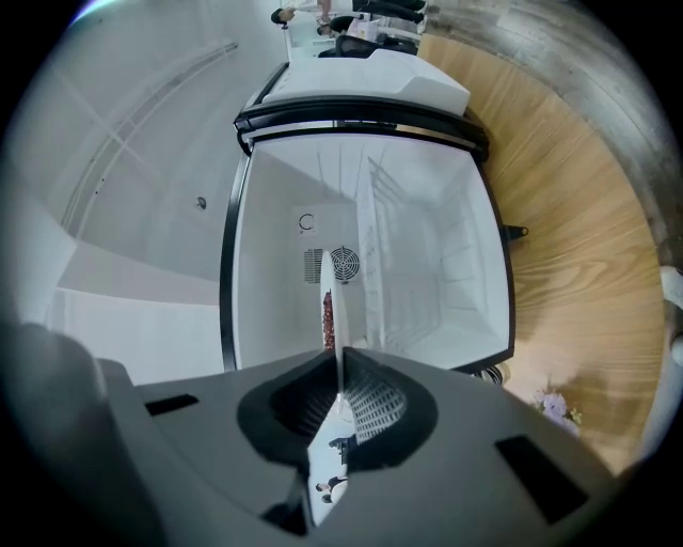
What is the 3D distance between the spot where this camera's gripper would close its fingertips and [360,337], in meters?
0.284

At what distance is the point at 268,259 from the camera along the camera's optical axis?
27.5 cm

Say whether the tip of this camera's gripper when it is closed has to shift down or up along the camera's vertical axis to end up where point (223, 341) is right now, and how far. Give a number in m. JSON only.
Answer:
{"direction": "down", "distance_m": 0.039}

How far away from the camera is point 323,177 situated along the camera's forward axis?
315 mm

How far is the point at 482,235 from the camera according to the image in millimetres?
240

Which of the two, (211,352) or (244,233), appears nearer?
(244,233)

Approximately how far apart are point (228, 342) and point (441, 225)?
493 millimetres

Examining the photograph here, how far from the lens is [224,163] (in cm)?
225.4

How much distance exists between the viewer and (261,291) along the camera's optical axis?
246 mm

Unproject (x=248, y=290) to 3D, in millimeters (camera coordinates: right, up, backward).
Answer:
(-132, -27, -208)

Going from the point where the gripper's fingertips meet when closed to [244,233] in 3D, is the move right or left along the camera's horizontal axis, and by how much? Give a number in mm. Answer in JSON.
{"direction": "left", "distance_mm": 129}

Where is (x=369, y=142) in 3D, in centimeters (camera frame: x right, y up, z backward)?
(4.7, 21.9, -23.0)

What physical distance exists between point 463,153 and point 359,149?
0.670ft

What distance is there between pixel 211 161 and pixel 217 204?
1.075 metres

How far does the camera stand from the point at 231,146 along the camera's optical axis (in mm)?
2312

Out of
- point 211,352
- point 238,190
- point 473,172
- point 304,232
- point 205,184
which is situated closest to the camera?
point 238,190

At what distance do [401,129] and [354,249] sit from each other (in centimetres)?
27.2

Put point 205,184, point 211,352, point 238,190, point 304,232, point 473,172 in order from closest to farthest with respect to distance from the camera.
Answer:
point 238,190 → point 473,172 → point 304,232 → point 211,352 → point 205,184

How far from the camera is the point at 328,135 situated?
0.218 metres

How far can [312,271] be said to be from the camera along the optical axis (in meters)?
0.391

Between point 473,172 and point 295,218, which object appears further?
point 295,218

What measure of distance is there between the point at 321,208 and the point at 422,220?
27.5cm

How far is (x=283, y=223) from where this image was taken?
13.85 inches

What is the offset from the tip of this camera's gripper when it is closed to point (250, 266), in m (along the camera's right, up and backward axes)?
(-0.127, 0.060, -0.111)

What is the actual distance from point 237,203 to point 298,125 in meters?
0.159

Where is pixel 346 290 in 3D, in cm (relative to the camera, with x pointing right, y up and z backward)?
(1.1, -4.5, -38.5)

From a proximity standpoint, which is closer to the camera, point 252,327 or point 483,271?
point 252,327
